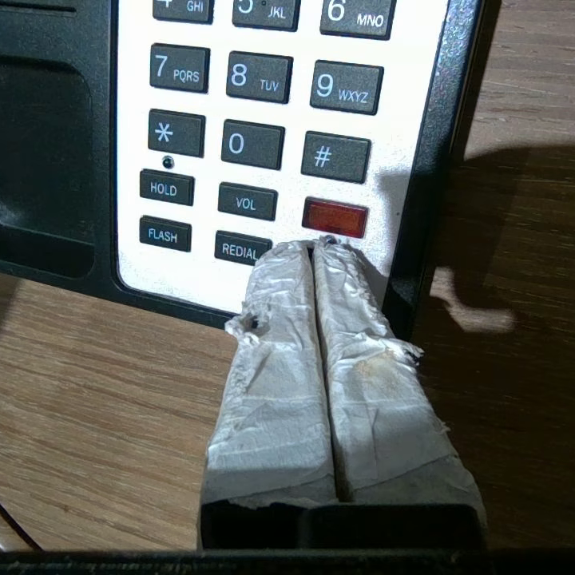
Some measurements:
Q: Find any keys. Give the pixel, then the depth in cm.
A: (247, 144), 11.6 cm
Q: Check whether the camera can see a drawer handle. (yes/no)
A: no
